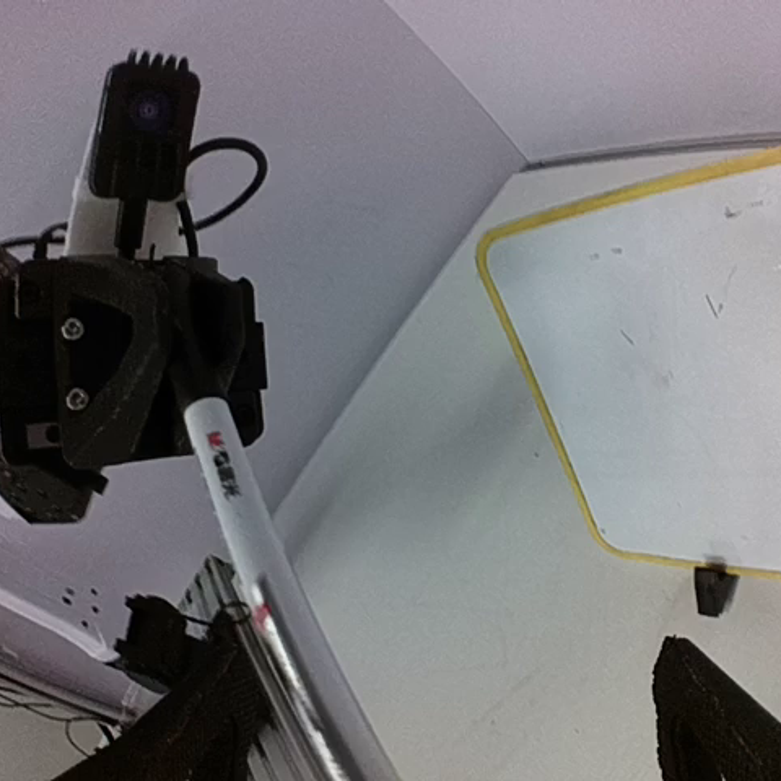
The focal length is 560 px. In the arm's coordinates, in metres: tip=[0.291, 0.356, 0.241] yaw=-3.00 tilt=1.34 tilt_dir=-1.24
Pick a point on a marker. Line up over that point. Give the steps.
Marker: at (231, 472)
Going straight down, the gripper lands at: (753, 748)
Error right in the picture ≈ -0.020 m
Error up in the picture ≈ 0.029 m
Picture right, in the arm's axes = (cos(yaw), sin(yaw)) = (cos(-3.00), sin(-3.00)) = (-0.990, -0.141)
Picture up, in the arm's axes = (-sin(yaw), cos(yaw)) = (0.141, -0.990)
Move = error right × picture right + error up × picture up = -0.020 × (-0.990, -0.141) + 0.029 × (0.141, -0.990) = (0.024, -0.026) m
New position = tip + move = (0.291, 0.356) + (0.024, -0.026) = (0.315, 0.330) m
Length of the move = √(0.024² + (-0.026)²) = 0.035 m
Lined up before moving (within 0.02 m)? 0.035 ≥ 0.02, so no
